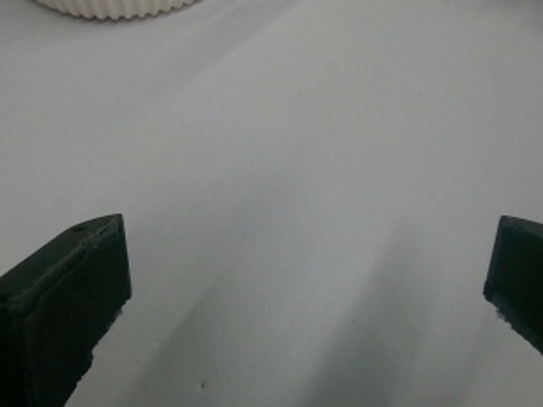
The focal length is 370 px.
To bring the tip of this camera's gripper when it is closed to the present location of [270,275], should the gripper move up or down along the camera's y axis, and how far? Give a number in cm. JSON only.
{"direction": "down", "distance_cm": 1.8}

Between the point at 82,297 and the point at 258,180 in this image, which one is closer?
the point at 82,297

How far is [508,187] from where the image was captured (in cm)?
16.2

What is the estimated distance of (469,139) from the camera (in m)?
0.177

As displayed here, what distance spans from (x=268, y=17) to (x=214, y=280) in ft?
0.556

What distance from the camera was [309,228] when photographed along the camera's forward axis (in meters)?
0.143

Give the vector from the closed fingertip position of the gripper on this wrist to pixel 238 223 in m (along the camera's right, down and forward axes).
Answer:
(-0.023, 0.000, 0.029)

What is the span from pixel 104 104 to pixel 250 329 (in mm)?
124

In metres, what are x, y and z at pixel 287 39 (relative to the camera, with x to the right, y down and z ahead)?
(0.009, -0.094, 0.212)

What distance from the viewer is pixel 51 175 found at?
14.8 cm

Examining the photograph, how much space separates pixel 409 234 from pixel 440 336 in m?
0.039

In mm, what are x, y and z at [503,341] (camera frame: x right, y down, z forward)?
(79, 47, 124)

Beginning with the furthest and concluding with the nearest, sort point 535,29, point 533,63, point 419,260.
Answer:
point 535,29 → point 533,63 → point 419,260

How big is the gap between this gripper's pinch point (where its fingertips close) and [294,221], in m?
0.031

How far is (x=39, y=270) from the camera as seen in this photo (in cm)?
6.2

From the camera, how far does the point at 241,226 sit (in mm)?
141

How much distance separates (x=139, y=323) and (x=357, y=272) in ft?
0.251

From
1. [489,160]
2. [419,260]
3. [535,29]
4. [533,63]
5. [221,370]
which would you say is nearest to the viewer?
[221,370]

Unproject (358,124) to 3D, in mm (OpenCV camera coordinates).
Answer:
(42, -38, 177)

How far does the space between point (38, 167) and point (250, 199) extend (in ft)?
0.287

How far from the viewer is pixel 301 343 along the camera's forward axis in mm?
119

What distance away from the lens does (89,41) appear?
0.647ft

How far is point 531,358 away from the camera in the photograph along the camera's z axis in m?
0.121

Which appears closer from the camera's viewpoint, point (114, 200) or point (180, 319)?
point (180, 319)

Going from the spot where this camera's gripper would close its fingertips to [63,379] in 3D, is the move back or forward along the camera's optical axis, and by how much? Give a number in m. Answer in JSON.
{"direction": "back", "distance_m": 0.051}

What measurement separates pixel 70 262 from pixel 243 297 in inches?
2.72

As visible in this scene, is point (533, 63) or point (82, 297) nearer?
point (82, 297)
